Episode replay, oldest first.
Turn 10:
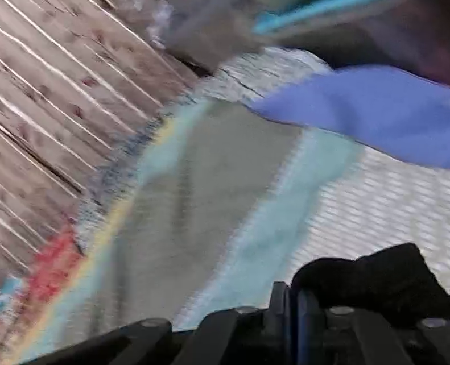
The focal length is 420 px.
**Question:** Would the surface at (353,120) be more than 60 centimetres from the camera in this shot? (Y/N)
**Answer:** N.

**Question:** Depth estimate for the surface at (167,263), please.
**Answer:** 59.4 centimetres.

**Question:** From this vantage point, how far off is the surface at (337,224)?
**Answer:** 40.4 centimetres.

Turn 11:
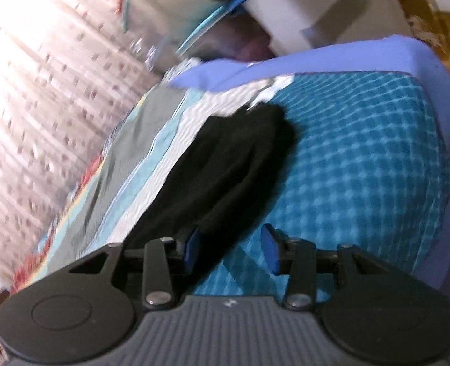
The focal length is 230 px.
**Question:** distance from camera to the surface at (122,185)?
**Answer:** 62.2 centimetres.

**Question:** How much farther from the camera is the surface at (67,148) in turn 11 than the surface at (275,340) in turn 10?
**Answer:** 109.8 centimetres.

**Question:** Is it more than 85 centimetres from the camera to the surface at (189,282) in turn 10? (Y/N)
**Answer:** N.

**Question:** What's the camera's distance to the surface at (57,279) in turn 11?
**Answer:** 5.3 centimetres.

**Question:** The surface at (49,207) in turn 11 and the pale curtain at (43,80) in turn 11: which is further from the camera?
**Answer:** The surface at (49,207) in turn 11.

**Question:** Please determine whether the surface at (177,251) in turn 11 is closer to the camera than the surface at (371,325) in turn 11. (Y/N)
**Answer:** N.

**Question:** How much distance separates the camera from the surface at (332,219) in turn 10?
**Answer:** 41.3 centimetres.

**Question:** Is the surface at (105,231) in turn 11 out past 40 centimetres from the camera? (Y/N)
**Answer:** Y.

